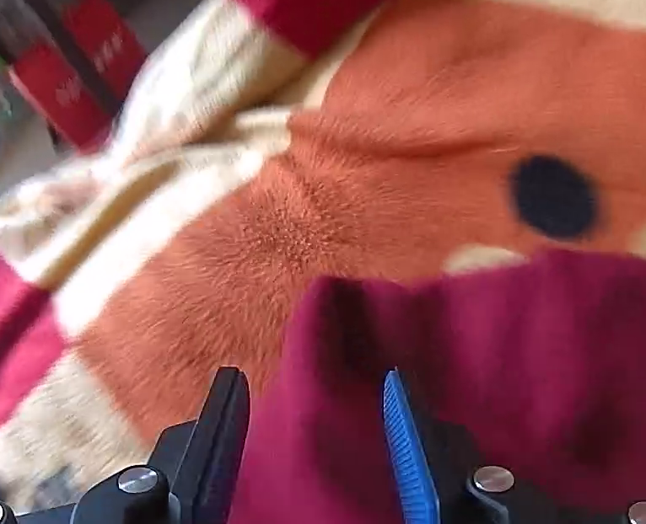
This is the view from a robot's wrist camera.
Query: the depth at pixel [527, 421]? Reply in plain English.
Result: Pixel [527, 421] sits about 0.133 metres away.
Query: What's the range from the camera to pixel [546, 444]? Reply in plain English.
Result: 0.125 metres or so.
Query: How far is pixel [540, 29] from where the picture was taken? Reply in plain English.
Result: Depth: 0.183 metres.
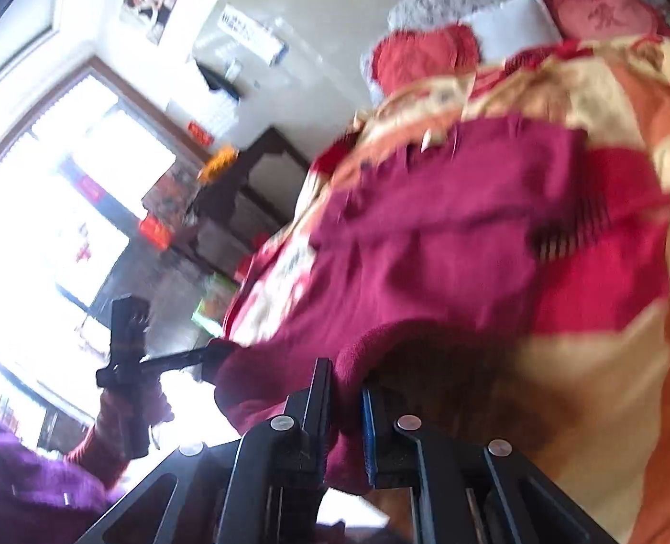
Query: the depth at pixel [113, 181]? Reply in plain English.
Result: Pixel [113, 181] sits about 1.924 metres away.
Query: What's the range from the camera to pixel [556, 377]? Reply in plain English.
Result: 0.142 metres or so.
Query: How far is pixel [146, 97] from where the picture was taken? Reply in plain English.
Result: Depth: 1.988 metres.
